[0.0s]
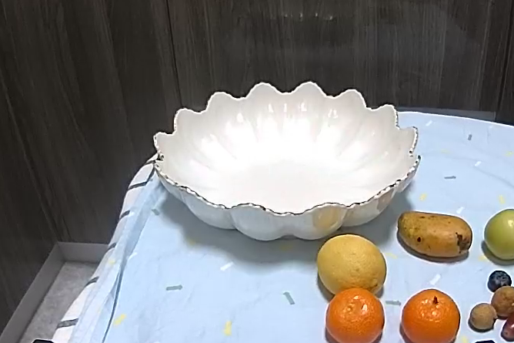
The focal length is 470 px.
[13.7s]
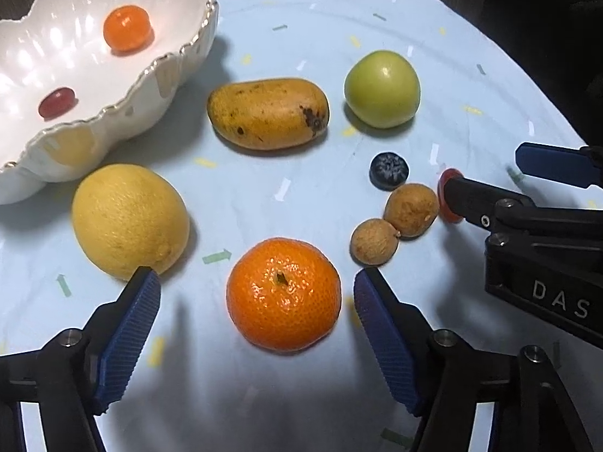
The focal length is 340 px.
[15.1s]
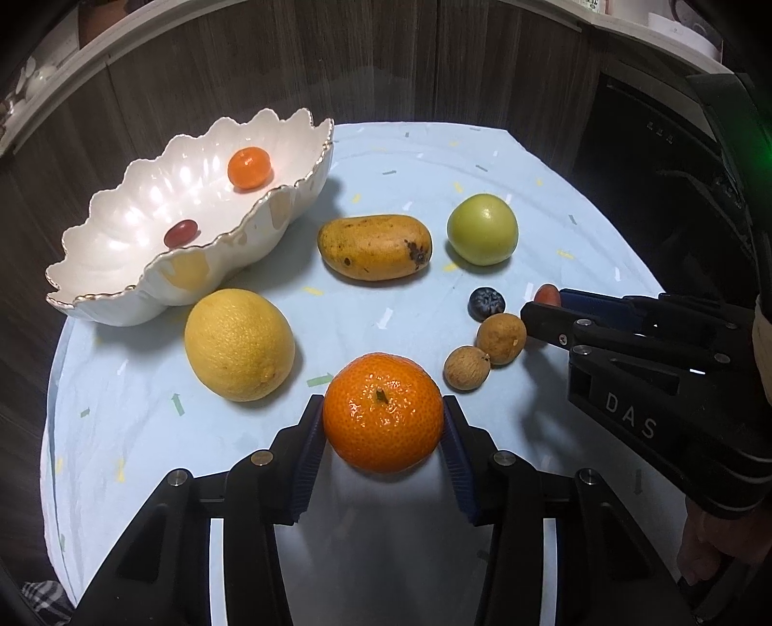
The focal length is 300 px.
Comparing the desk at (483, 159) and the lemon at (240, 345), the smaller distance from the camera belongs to the lemon.
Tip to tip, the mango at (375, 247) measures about 0.068 m.
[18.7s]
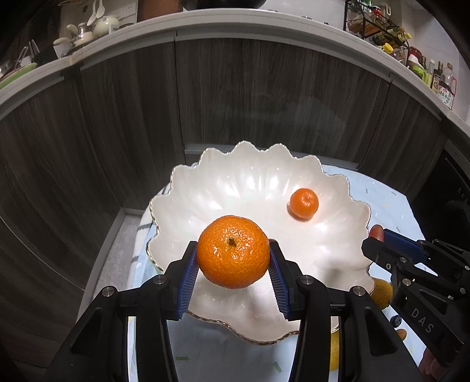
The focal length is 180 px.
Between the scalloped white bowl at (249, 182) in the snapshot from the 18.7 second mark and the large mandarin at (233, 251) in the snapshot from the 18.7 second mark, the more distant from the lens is the scalloped white bowl.
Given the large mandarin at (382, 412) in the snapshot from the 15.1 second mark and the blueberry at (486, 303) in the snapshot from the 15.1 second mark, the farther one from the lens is the blueberry.
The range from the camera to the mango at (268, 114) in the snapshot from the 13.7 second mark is 0.177 m.
